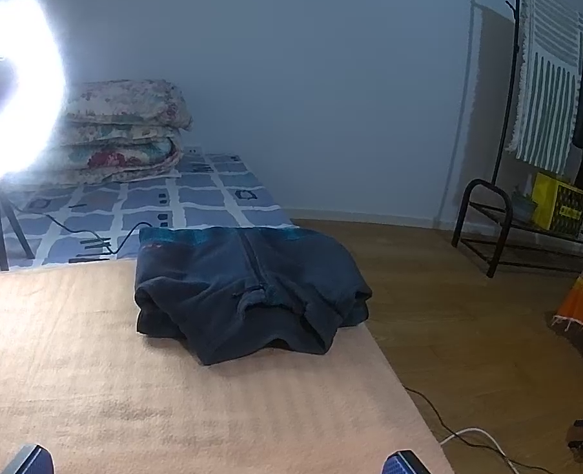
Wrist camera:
Pixel (108, 35) appears at a camera distance of 1.33 m.
Pixel (434, 91) appears at a camera distance of 1.83 m.
Pixel (477, 244) appears at a camera distance of 2.14 m.
